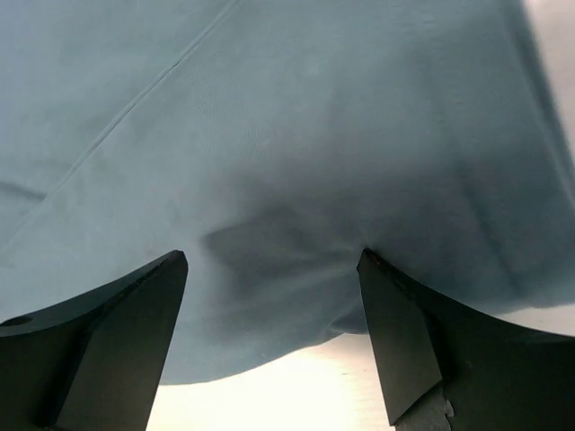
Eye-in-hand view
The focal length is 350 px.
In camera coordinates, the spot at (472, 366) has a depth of 2.4 inches.
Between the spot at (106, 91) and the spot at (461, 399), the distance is 6.7 inches.
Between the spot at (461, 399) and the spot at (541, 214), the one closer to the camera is the spot at (461, 399).
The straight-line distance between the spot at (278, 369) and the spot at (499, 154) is 6.1 inches.
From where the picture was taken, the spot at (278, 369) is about 7.8 inches away.
